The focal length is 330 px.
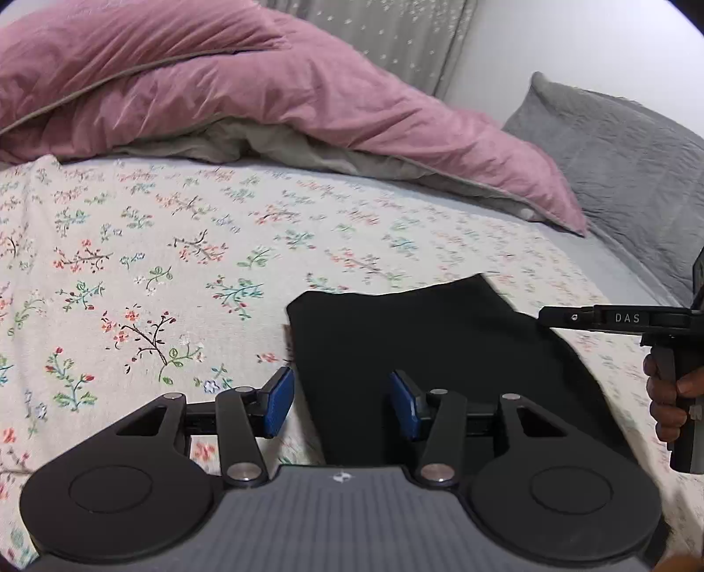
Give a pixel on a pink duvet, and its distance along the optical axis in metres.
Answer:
[220, 88], 0.368 metres

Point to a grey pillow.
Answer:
(625, 154)

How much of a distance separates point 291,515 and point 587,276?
69.0 cm

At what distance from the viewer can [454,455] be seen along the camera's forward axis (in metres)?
0.066

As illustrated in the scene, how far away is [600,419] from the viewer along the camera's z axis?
7.38 inches

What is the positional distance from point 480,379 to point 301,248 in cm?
19.1

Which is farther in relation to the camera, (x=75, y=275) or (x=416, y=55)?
(x=416, y=55)

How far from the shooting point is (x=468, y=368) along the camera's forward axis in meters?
0.205

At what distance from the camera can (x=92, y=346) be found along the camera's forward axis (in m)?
0.150

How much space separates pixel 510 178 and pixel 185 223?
0.635 metres

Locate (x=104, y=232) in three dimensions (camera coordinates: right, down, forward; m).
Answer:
(-0.224, -0.064, 0.231)

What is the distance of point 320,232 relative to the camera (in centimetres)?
33.0

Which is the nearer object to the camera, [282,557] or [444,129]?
[282,557]

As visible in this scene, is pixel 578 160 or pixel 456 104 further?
pixel 456 104

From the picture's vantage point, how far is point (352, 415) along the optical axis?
155 mm

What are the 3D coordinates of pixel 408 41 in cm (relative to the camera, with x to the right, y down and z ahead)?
(36.3, -161.5, 151.7)

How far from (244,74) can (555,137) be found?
49.91 inches

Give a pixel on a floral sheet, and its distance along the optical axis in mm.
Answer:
[154, 247], 238 mm

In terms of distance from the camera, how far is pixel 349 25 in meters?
1.437

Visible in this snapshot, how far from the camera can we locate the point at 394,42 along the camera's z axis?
60.05 inches
